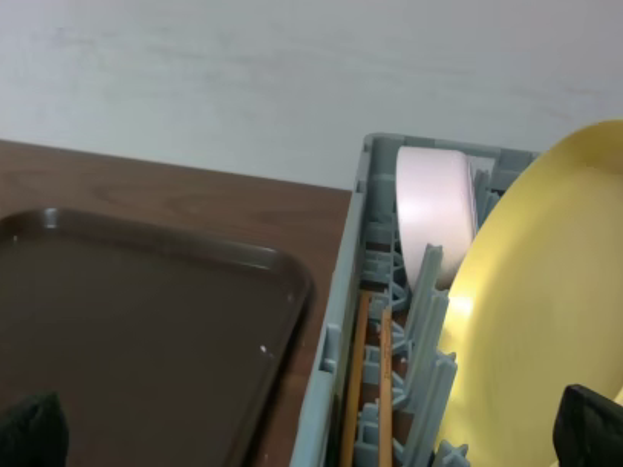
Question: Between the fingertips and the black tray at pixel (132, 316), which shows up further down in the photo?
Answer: The fingertips.

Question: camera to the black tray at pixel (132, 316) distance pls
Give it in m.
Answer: 0.376 m.

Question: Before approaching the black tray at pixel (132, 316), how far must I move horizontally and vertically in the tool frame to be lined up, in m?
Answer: 0.129 m left, 0.129 m down.

